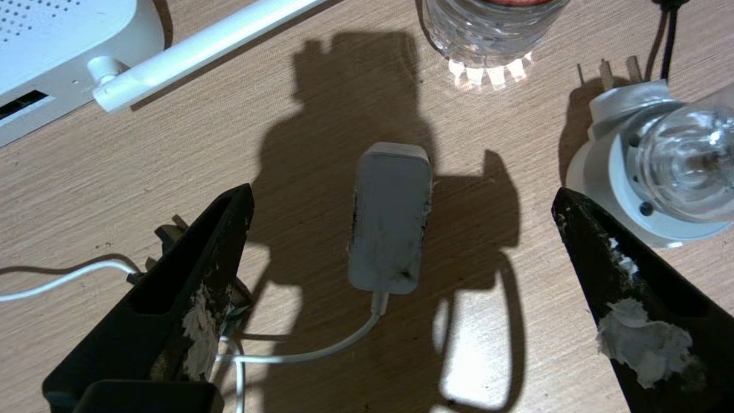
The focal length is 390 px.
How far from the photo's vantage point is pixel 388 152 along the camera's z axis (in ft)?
0.47

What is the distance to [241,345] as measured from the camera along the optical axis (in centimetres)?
19.6

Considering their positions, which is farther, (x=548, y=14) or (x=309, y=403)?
(x=309, y=403)

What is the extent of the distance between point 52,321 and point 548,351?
254mm

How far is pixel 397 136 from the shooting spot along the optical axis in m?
0.20

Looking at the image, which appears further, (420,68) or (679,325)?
(420,68)

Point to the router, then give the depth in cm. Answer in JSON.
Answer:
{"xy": [46, 48], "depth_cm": 17.7}

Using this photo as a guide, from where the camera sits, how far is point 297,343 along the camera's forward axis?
195mm

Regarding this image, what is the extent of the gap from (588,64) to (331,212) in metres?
0.15

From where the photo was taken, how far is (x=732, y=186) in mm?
116

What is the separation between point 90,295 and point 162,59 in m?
0.12

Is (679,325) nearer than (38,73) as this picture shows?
Yes

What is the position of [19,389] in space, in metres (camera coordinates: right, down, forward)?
(-0.179, 0.094, 0.200)

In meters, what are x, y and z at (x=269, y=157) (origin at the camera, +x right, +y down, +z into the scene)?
(-0.050, -0.025, 0.203)

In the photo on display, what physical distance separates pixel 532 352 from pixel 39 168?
10.76 inches

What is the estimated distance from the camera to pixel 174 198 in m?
0.20

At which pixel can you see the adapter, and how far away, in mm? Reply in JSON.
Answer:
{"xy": [389, 217], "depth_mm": 146}

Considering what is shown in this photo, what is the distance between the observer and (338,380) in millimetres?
192

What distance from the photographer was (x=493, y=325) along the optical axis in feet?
0.63
